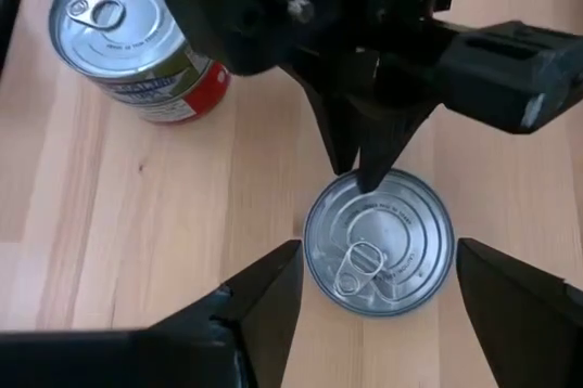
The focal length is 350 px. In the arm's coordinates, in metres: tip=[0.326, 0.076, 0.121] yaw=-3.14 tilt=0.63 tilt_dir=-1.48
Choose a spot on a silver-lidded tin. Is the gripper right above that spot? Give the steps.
Silver-lidded tin: at (380, 243)
Going straight down, the gripper lands at: (374, 271)
Gap right in the image ≈ 0.004 m
Gap up in the image ≈ 0.016 m
Image right, in the arm's axes = (cos(yaw), sin(yaw)) = (cos(-3.14), sin(-3.14)) = (-1.000, -0.002)
Image up, in the arm's axes = (-sin(yaw), cos(yaw)) = (0.002, -1.000)
Move = gap right × image right + gap up × image up = 0.004 × (-1.000, -0.002) + 0.016 × (0.002, -1.000) = (-0.004, -0.016) m
Goal = tip + move = (0.326, 0.076) + (-0.004, -0.016) = (0.322, 0.060) m
Distance to move = √((-0.004)² + (-0.016)²) = 0.016 m
Lined up (within 0.02 m)? 0.016 < 0.02, so yes
